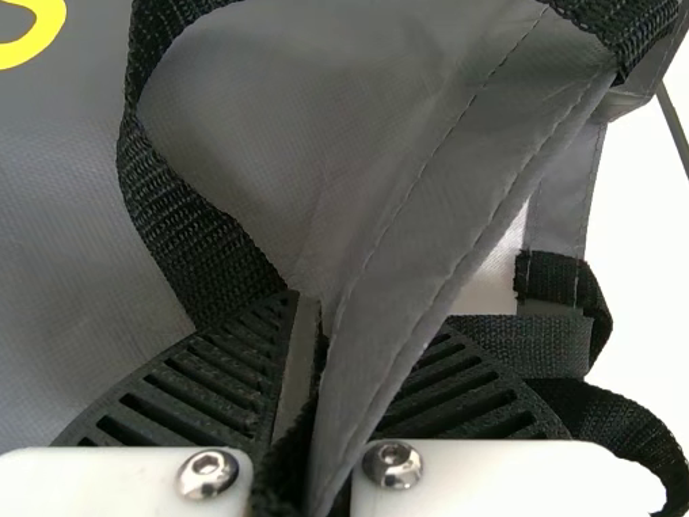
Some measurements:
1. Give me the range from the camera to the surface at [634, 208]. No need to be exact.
439 millimeters
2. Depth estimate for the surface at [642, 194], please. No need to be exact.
446 millimeters
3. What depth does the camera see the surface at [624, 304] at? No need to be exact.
408 millimeters
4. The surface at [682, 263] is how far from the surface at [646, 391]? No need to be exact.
120 millimeters
